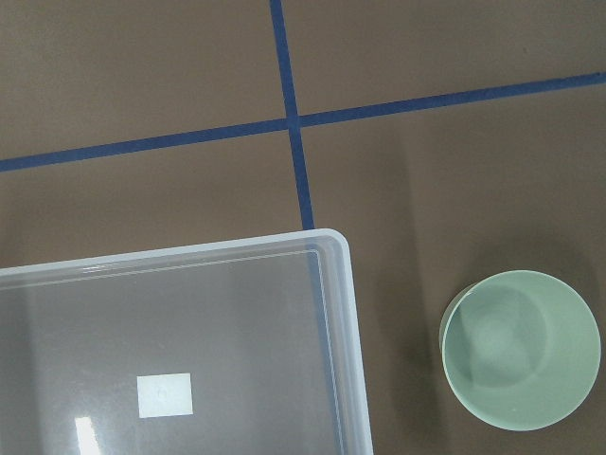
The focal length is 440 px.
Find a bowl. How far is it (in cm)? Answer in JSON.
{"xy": [520, 349], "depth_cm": 36.5}
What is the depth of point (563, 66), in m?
0.370
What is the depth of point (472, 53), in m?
0.371
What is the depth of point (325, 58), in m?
0.371
